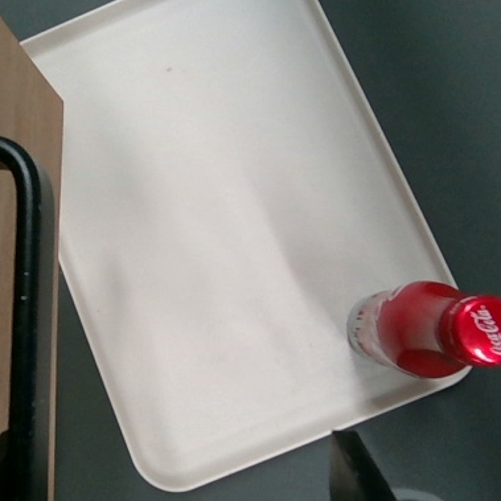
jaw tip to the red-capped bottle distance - 13 centimetres
